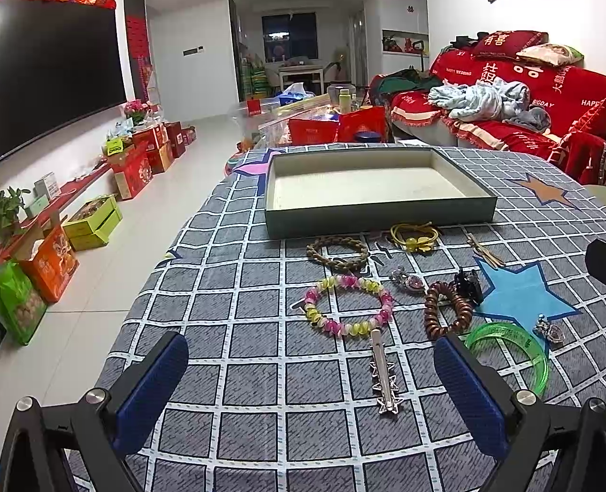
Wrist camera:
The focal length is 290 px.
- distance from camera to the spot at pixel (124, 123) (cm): 234.7
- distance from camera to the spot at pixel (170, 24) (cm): 342.2
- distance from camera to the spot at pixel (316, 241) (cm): 30.7
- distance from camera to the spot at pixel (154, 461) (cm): 13.2
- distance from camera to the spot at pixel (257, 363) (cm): 19.8
